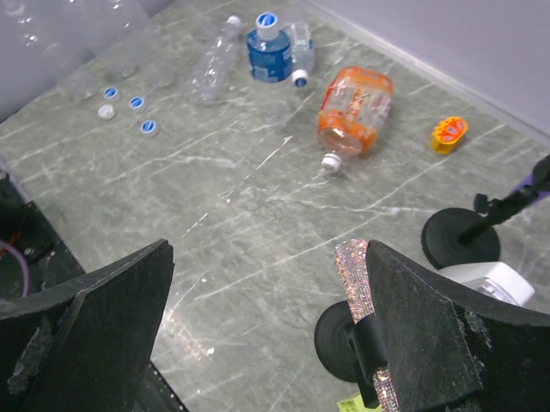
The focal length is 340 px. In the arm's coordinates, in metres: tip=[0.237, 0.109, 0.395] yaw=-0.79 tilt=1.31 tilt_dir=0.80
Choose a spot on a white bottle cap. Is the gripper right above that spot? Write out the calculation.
White bottle cap: pixel (268, 21)
Spot straight below the gripper: (304, 326)
Gap right in the picture ≈ -0.033 m
Gap up in the picture ≈ 0.386 m
Picture right, in the arm's axes = (cos(yaw), sin(yaw)) = (cos(-0.79), sin(-0.79)) = (0.704, -0.710)
Picture up, in the arm's axes = (-sin(yaw), cos(yaw)) = (0.710, 0.704)
Move = gap right · picture right + gap up · picture up = -0.033 · (0.704, -0.710) + 0.386 · (0.710, 0.704) = (0.251, 0.295) m
Target = tip + move = (0.237, 0.109) + (0.251, 0.295) = (0.488, 0.404) m
Length of the move = √(0.251² + 0.295²) = 0.387 m
Lined up (within 0.02 m)? 0.387 ≥ 0.02, so no
